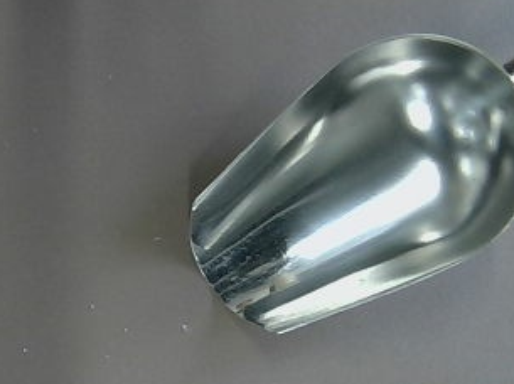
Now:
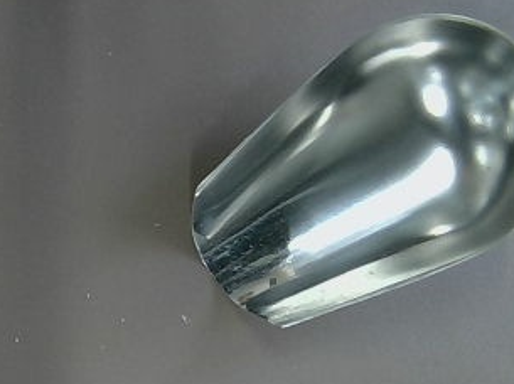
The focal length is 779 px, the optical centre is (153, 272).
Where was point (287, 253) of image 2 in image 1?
[283, 262]
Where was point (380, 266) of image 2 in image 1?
[371, 273]
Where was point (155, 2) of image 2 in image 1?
[153, 27]
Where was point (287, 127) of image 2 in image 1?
[279, 142]
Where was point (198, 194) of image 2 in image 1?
[195, 208]
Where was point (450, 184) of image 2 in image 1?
[436, 194]
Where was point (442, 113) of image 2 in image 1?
[427, 127]
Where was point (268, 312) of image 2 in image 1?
[265, 319]
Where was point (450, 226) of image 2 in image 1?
[438, 233]
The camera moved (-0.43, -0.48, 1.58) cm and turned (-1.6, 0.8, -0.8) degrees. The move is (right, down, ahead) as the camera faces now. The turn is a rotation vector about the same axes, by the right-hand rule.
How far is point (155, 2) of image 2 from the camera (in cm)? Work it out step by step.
In image 1: (153, 27)
Lens distortion: small
Without the rotation = (153, 27) rotated by (1.6, -0.8, 0.8) degrees = (146, 3)
Parallax in x = 146 − 155 = -9 px, too small to triangulate
Depth ≈ 33.8 cm
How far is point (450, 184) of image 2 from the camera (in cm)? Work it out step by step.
In image 1: (436, 194)
Lens distortion: small
Without the rotation = (436, 194) rotated by (1.6, -0.8, 0.8) degrees = (426, 176)
Parallax in x = 426 − 450 = -24 px
Pixels from centre = 426 − 153 = 273 px
Depth = (focal length × move right − pixels from centre × move ahead) ÷ parallax = (779 × (-0.43) − 273 × 1.58) ÷ (-24) = (-334.97 − 431.34) ÷ (-24) = -766.31 ÷ (-24) = 31.9 cm
